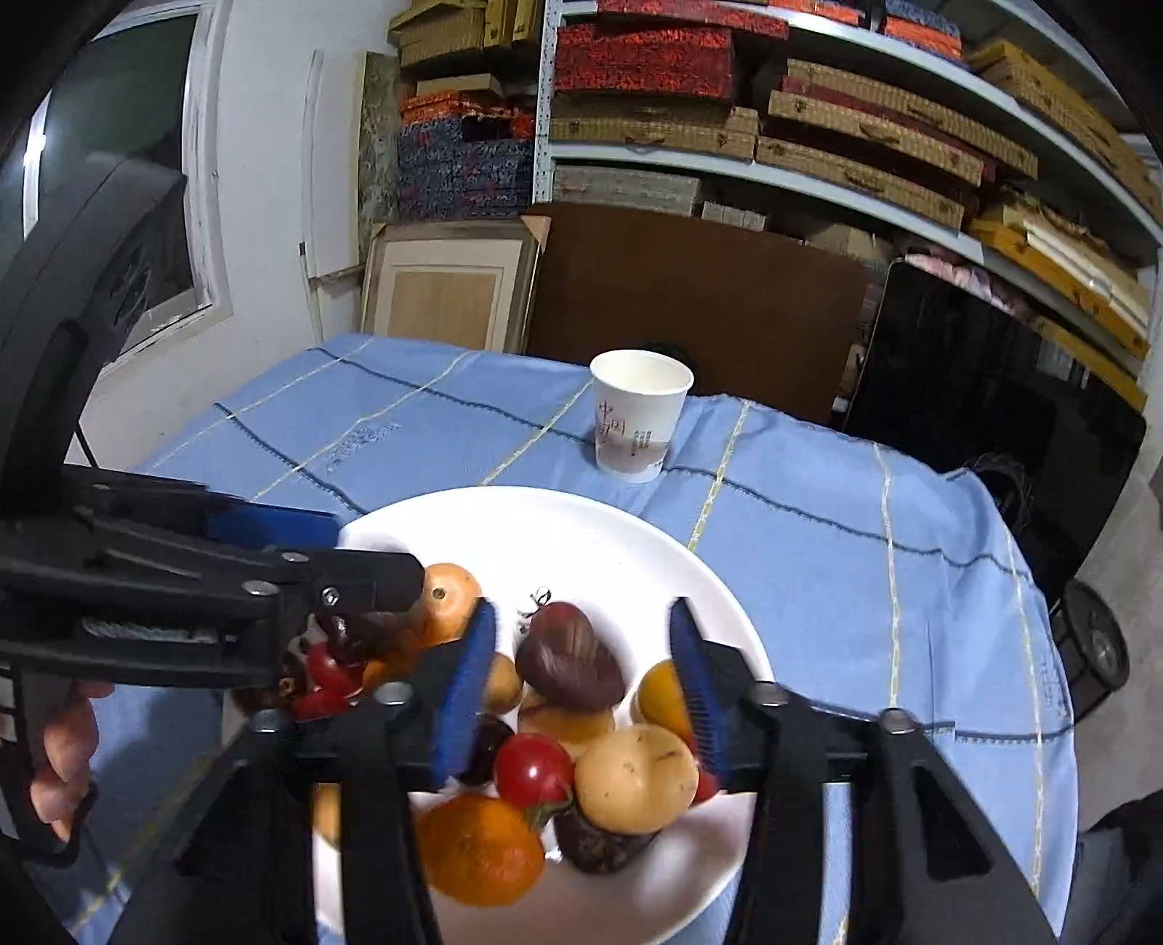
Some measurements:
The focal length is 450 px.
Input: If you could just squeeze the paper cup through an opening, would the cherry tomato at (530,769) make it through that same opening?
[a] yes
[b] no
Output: [a]
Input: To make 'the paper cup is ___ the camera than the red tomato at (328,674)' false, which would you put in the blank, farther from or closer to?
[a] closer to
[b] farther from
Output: [a]
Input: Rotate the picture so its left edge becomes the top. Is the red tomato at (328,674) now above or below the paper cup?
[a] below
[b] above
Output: [b]
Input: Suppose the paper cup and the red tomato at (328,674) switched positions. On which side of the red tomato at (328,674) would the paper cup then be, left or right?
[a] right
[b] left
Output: [b]
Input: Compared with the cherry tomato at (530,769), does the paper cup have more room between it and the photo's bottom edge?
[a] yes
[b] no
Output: [a]
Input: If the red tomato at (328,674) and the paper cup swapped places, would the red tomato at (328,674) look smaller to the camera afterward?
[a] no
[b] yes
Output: [b]
